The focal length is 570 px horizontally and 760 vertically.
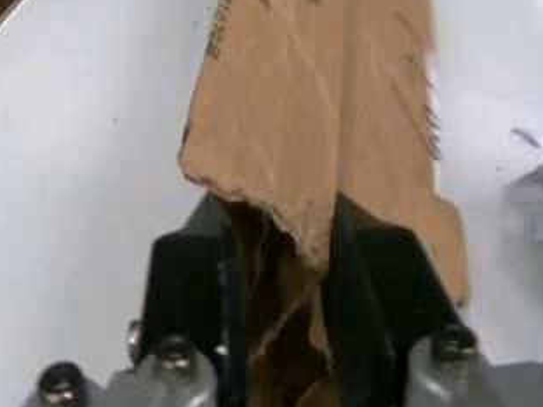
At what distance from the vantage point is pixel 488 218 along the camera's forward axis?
190 millimetres

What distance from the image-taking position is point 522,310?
6.71 inches

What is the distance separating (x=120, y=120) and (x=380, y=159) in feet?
0.328

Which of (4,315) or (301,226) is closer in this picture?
(301,226)

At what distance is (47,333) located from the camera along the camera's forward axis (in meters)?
0.152

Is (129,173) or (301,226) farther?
(129,173)

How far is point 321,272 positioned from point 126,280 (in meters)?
0.072

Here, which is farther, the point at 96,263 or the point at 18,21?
the point at 18,21

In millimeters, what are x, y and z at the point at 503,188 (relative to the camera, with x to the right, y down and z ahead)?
(77, -4, 198)

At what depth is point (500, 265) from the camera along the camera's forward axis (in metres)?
0.179

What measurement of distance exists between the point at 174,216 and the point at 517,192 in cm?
11.5

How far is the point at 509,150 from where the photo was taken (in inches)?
8.25

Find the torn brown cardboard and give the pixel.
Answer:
(331, 60)

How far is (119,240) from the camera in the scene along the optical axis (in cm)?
17.2

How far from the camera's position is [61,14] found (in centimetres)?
23.8

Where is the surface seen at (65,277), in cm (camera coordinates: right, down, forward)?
(-6.2, 1.7, 16.2)

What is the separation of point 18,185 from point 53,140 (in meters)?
0.020

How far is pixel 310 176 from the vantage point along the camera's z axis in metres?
0.122
